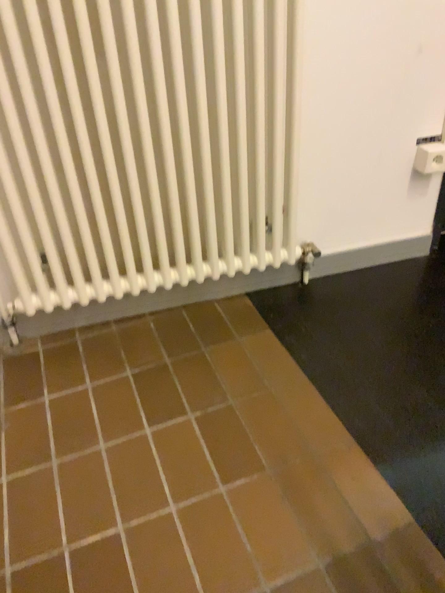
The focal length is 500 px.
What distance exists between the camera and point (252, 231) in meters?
1.36

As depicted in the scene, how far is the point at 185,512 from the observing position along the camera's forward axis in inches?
37.8

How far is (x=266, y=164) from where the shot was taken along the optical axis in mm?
1281

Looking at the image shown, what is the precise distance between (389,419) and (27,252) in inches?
37.8

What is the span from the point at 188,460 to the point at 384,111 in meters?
1.05

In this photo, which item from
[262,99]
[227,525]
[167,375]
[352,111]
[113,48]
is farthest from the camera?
[352,111]

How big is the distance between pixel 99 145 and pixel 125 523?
31.6 inches

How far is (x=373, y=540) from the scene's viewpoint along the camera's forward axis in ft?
3.03

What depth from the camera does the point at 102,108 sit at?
1.10m

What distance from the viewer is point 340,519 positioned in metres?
0.94

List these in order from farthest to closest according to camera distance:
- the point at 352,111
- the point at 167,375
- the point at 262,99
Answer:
1. the point at 352,111
2. the point at 167,375
3. the point at 262,99

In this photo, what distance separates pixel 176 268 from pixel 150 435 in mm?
470

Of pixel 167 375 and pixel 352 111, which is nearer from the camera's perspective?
pixel 167 375

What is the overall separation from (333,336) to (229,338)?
0.93ft

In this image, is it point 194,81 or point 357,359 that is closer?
point 194,81

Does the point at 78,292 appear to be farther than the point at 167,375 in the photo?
Yes

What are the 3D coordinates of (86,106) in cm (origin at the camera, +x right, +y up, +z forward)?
(-30, 40, 109)

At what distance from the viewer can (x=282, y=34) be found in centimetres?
110

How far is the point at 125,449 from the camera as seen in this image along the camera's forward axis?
3.60 ft

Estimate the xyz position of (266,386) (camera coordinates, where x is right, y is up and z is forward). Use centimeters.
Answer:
(11, -24, 122)

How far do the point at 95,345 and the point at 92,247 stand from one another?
285 millimetres

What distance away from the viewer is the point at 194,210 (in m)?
1.29

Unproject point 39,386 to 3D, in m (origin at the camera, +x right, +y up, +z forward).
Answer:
(-0.46, -0.24, 1.26)
